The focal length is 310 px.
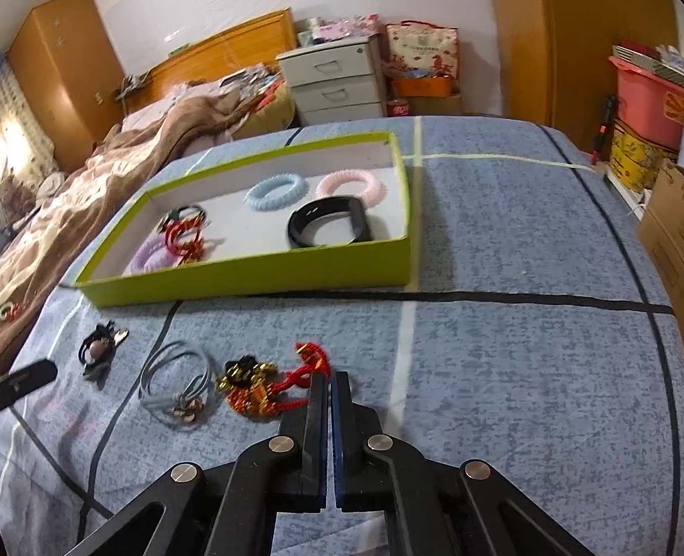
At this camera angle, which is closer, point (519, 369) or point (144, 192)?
point (519, 369)

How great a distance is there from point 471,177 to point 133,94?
8.254ft

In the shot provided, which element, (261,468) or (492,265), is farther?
(492,265)

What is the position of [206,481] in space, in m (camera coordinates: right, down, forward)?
(-0.033, 0.049, 0.059)

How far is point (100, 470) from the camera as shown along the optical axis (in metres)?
0.111

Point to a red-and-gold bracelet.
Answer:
[273,380]

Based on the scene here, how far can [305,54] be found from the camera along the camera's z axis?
3.423 ft

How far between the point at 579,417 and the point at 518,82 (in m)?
1.366

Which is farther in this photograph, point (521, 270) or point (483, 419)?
point (521, 270)

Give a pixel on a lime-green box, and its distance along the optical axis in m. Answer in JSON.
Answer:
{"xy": [247, 279], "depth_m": 0.174}

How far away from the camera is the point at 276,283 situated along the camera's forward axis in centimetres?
17.5

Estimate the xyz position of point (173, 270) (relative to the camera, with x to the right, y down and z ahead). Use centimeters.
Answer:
(-10.4, -0.6, 17.3)

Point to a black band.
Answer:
(330, 227)

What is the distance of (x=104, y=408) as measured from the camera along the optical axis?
5.75 inches

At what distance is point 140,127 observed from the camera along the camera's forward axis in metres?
1.443

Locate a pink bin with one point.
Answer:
(651, 90)

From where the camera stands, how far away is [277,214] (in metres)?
0.243

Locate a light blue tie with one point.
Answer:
[176,380]

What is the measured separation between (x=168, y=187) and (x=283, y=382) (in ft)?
0.909

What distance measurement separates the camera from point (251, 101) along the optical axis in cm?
112.1

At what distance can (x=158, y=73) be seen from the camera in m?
1.519

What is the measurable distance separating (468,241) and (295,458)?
0.530 ft

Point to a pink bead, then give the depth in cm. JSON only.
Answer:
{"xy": [98, 351], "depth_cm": 17.2}
